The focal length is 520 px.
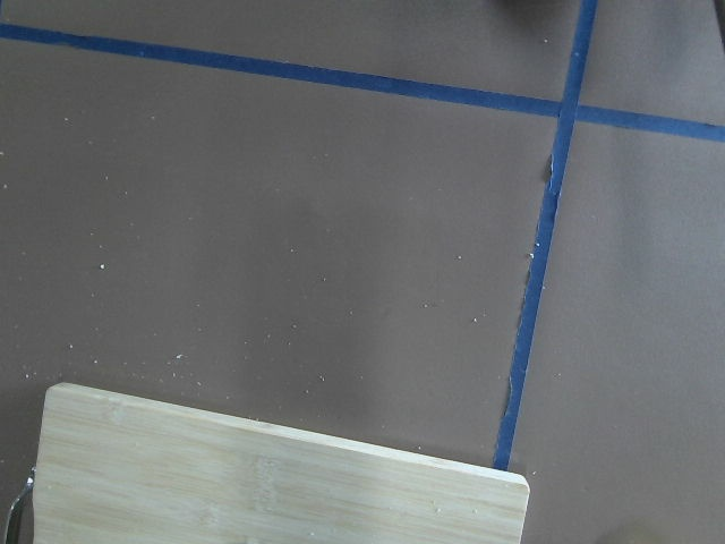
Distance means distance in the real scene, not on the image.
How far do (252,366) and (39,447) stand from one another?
158 millimetres

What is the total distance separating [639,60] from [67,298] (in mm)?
419

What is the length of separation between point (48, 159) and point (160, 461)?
227mm

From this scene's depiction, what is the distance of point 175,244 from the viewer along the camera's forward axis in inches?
14.41

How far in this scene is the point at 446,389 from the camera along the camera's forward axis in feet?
1.16

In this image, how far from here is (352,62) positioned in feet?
1.15

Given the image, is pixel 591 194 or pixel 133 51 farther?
pixel 133 51

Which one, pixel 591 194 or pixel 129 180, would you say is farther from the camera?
pixel 129 180

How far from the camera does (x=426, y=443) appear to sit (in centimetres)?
35.5

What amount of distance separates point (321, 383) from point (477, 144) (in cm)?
19.2

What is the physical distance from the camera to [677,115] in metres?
0.33

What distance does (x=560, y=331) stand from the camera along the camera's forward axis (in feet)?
1.13

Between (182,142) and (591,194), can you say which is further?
(182,142)

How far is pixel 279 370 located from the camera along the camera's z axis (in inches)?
14.28

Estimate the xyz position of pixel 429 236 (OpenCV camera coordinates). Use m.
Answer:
(0.044, -0.023, 0.350)

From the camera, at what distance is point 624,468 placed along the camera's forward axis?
0.34 metres

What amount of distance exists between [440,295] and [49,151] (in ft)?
0.96

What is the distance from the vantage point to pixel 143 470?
0.36 meters

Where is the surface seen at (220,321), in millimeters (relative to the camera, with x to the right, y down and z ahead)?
(-100, 36, 365)

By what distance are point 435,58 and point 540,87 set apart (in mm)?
71

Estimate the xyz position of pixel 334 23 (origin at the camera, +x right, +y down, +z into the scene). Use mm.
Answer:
(-19, -165, 350)
